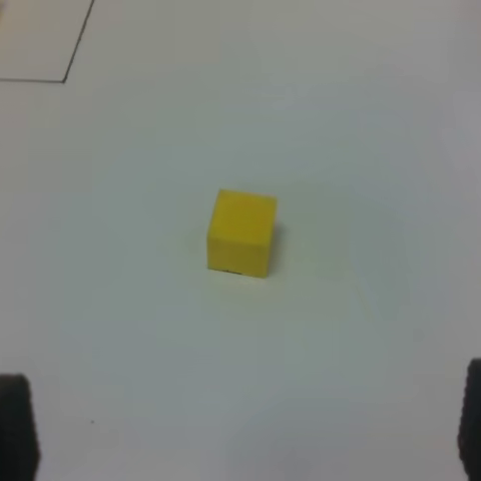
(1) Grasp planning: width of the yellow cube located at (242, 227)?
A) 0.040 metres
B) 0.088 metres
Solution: A)
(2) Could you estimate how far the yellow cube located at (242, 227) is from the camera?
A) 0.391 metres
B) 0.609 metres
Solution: A)
